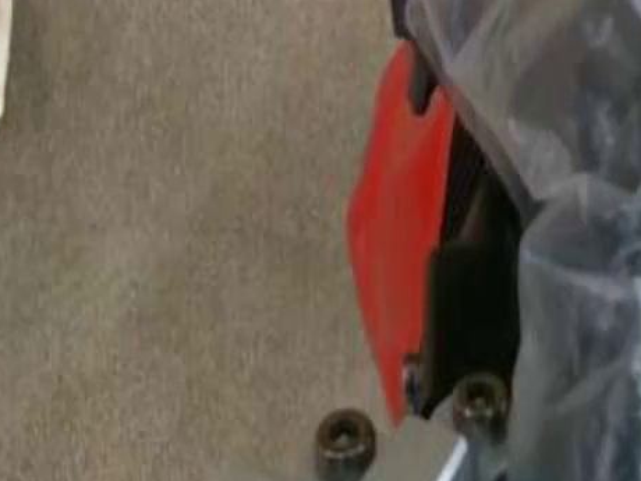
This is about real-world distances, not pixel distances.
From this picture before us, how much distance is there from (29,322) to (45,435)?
48 mm

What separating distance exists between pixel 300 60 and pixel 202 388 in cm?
16.7

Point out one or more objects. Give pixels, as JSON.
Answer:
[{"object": "red wall", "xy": [397, 215]}]

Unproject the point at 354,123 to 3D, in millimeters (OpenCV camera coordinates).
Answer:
(25, -59, 463)

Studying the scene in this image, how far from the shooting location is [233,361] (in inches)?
17.14

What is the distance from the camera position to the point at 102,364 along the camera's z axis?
421 millimetres

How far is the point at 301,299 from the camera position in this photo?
44.9 cm

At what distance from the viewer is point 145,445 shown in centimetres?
42.3

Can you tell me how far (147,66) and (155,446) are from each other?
0.557 feet

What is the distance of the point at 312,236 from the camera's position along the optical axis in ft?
1.485

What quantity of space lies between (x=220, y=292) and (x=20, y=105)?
13.5 centimetres

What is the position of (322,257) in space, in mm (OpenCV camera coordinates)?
(3, 8, 453)

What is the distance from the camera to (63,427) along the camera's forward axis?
41.6cm

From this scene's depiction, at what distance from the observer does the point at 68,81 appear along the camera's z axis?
426mm

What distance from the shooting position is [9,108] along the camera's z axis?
0.420m
